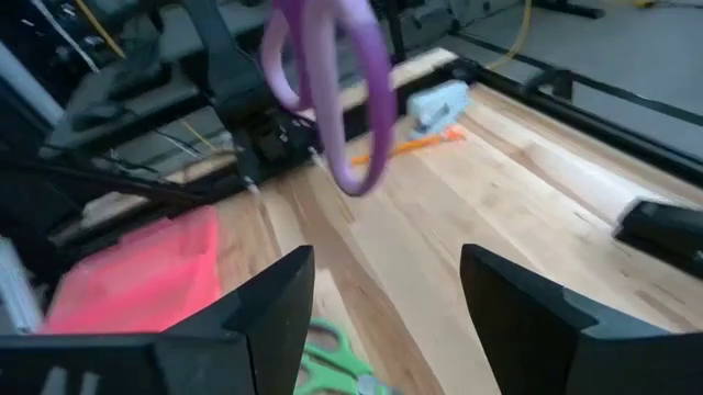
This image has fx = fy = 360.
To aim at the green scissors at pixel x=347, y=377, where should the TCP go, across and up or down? 19 mm to the left and 194 mm down in the gripper frame.
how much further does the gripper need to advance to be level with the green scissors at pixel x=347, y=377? It's 133 mm.
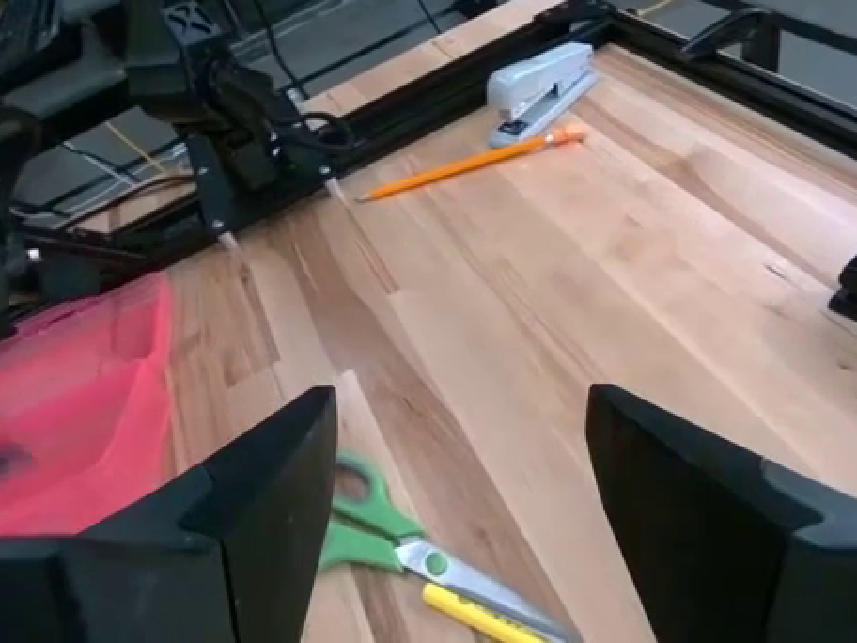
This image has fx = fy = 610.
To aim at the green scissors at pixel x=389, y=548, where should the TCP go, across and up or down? 22 mm to the left and 175 mm down in the gripper frame.
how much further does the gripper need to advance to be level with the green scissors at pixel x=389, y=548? It's 157 mm.
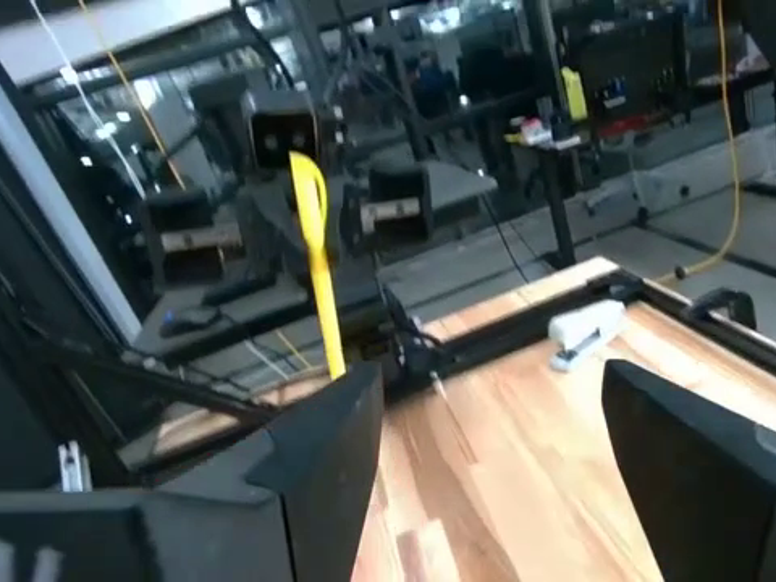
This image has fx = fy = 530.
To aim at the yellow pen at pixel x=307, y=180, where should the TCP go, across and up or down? 92 mm to the left and 9 mm up in the gripper frame.
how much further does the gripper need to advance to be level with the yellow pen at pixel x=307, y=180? It's 210 mm.
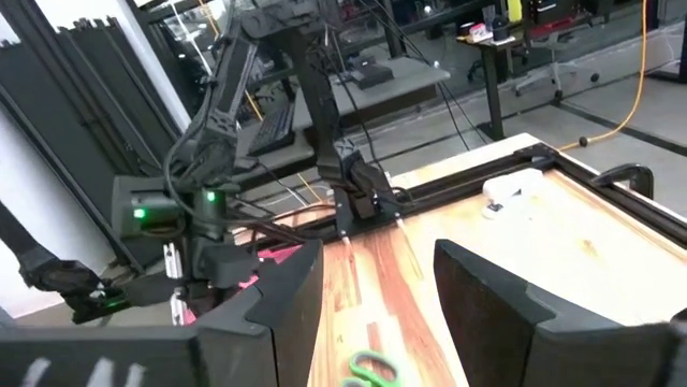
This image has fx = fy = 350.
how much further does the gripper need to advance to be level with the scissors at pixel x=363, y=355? It's 239 mm.
